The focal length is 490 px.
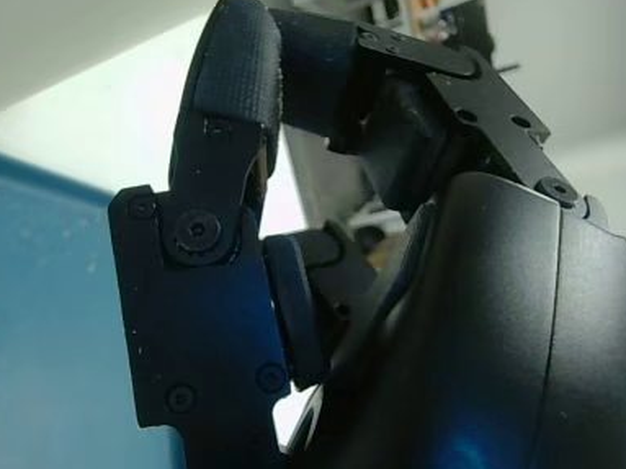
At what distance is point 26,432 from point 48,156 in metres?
0.141

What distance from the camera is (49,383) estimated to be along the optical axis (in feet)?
0.760

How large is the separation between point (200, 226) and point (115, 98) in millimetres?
284

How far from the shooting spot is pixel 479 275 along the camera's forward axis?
0.205 feet

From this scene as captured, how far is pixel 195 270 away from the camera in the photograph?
0.074m

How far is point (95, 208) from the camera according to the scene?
0.284 meters

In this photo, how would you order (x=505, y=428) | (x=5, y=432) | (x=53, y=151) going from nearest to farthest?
(x=505, y=428), (x=5, y=432), (x=53, y=151)

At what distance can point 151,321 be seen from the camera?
7.2 cm

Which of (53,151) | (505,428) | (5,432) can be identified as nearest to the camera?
(505,428)

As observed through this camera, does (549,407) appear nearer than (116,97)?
Yes

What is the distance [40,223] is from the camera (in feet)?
0.814

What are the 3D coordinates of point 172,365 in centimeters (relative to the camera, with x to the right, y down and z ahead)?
(-2.0, 1.9, 7.0)

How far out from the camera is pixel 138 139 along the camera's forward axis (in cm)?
33.5

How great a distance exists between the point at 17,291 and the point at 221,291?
0.656 ft

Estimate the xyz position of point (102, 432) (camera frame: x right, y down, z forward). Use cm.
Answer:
(-11.3, 10.6, 25.3)

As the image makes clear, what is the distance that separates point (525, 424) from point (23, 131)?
0.273m

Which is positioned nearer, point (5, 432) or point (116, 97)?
point (5, 432)

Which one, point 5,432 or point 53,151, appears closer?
point 5,432

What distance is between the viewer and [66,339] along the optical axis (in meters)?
0.246

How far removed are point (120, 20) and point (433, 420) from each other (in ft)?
0.538

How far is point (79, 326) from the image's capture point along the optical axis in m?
0.254

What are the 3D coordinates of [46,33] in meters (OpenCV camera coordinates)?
(-0.087, -0.065, 0.168)

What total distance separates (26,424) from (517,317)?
9.26 inches
